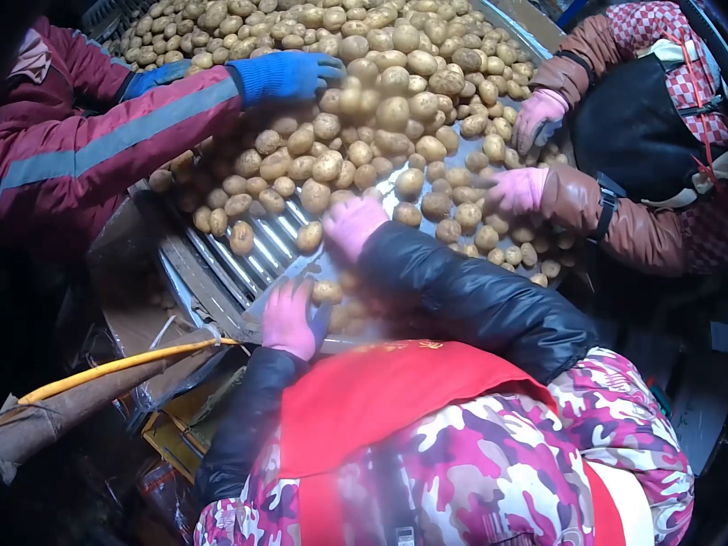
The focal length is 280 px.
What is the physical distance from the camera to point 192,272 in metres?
0.44

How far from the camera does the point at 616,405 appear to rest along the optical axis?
0.12 metres

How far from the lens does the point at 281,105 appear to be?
0.40 metres

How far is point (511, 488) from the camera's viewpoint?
3.82 inches

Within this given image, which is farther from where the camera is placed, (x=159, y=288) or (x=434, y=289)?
(x=159, y=288)

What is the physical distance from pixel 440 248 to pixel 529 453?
0.850ft

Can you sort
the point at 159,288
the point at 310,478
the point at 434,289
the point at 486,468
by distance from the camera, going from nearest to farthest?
the point at 486,468, the point at 310,478, the point at 434,289, the point at 159,288

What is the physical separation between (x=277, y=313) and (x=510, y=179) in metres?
0.46

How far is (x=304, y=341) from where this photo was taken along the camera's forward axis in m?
0.41

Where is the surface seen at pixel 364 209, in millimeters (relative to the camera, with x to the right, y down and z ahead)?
(0, -91, 399)

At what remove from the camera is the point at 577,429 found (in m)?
0.14

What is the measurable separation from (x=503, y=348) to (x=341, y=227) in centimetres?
27.6

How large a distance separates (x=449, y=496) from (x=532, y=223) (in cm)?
53.1

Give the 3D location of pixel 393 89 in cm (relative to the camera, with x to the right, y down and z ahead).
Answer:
(4.4, -30.5, 39.4)

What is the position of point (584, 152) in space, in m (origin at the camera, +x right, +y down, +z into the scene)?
(0.466, -0.265, 0.421)

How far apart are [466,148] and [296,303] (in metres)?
0.47

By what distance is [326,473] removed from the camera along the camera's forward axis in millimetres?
150

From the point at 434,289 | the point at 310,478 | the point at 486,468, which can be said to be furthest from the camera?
the point at 434,289

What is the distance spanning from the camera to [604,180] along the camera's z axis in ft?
1.11

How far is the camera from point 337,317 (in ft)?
1.61

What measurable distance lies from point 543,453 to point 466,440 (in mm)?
49

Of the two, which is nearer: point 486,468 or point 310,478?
point 486,468
